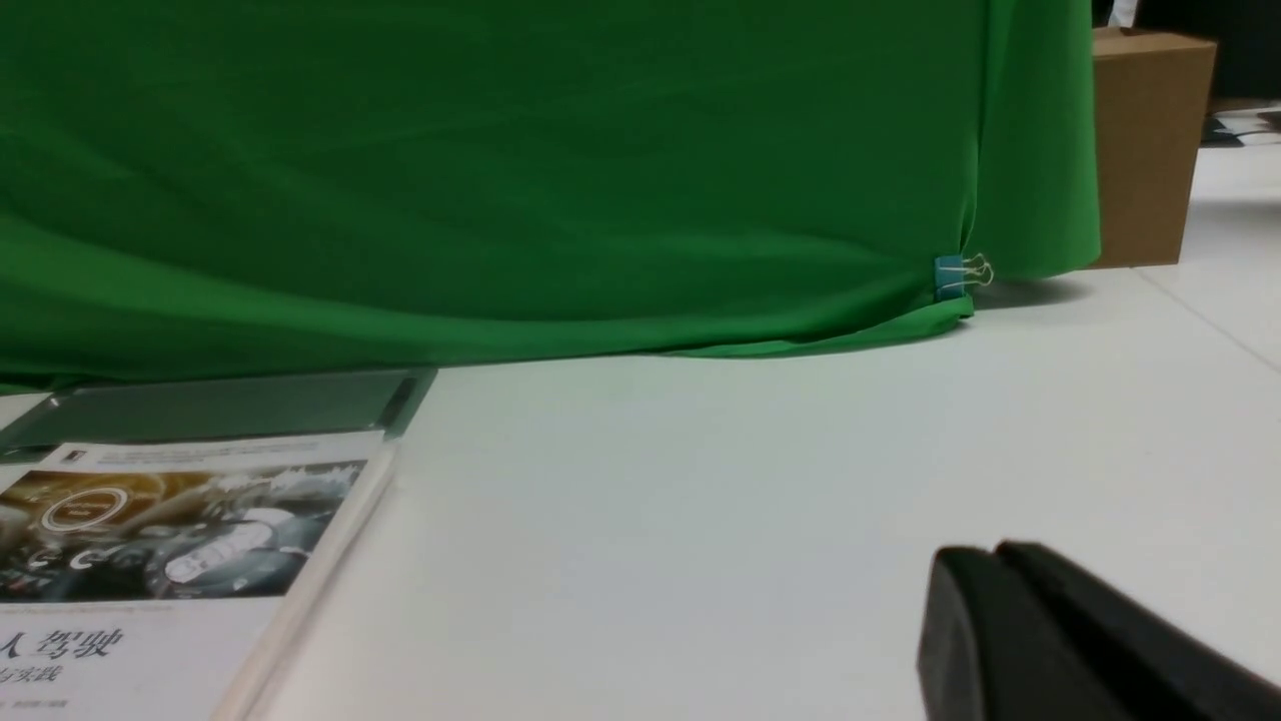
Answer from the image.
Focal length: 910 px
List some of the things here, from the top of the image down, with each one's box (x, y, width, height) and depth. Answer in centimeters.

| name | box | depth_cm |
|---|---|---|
| green cloth | [0, 0, 1098, 390] | 63.1 |
| brown cardboard box | [1093, 28, 123, 239] | 62.9 |
| blue binder clip | [934, 253, 60, 48] | 60.0 |
| white paperback book | [0, 432, 395, 289] | 40.0 |

